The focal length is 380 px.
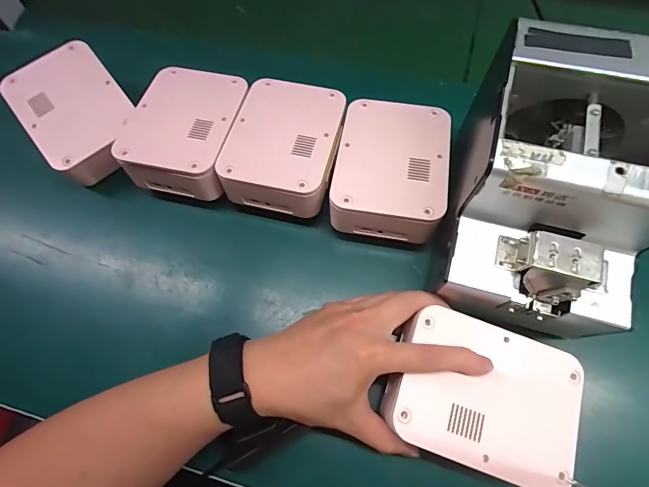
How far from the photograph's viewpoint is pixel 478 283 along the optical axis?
0.272 m

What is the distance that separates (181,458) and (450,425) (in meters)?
0.197

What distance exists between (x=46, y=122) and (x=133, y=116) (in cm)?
9.5

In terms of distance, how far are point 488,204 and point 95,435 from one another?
0.336m

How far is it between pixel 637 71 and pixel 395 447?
29.6cm

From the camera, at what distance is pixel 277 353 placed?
27.4 cm

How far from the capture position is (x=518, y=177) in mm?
227

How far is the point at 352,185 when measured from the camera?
12.73 inches

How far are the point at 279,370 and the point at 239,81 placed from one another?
0.287 m

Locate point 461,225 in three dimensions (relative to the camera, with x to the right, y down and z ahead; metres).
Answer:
(0.102, -0.014, 0.284)

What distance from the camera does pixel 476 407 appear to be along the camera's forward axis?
0.875 ft

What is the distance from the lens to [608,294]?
0.262 m

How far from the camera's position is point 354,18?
2.311 ft

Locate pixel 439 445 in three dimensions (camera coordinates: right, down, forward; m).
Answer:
(0.078, 0.137, 0.256)

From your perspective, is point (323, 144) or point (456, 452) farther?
point (323, 144)

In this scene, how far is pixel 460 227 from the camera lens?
0.284 m

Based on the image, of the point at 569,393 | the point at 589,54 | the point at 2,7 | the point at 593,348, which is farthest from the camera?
the point at 2,7

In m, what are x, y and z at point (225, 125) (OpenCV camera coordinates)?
(-0.094, -0.112, 0.355)

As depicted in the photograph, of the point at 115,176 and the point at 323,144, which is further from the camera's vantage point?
the point at 115,176

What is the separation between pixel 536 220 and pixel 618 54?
0.115m

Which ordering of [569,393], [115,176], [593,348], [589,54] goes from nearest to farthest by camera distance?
[589,54] < [569,393] < [593,348] < [115,176]

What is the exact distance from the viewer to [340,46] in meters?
0.699

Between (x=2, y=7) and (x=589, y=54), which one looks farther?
(x=2, y=7)
